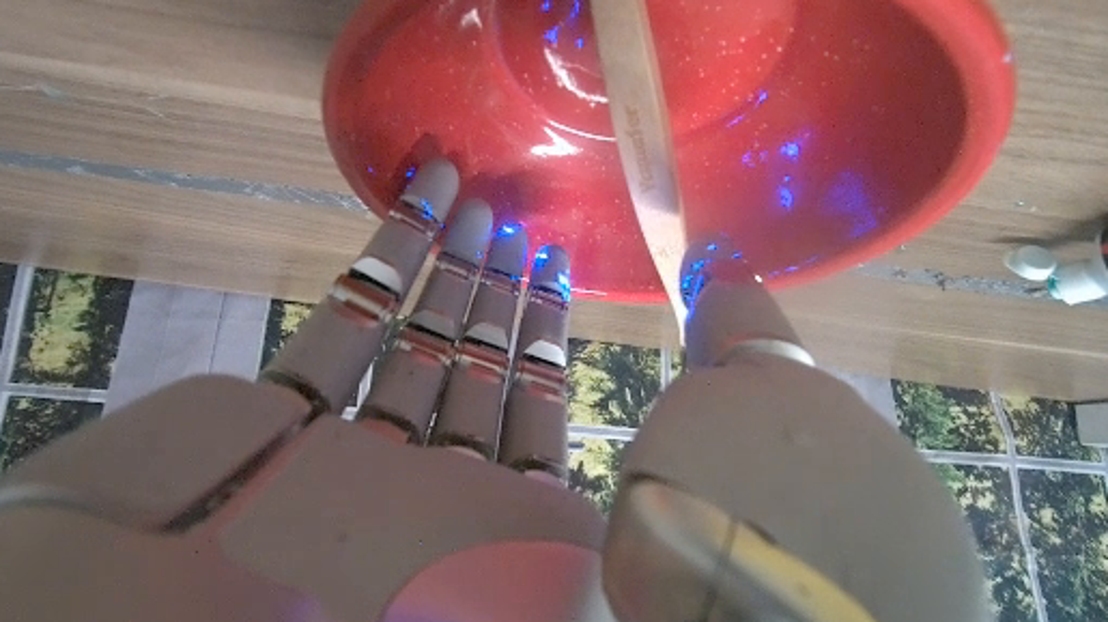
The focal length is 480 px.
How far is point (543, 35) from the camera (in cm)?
14.6
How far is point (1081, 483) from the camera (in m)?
0.535
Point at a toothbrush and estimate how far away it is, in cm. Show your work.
Location: (635, 115)
Opposite edges: (617, 146), (670, 137)
Apparent size = √((670 − 617)² + (146 − 137)²) = 54 px
Real size ≈ 1.5 cm
Distance from the camera = focal length × real size / apparent size = 480 × 1.5 / 54 = 13.3 cm
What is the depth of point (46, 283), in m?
0.537
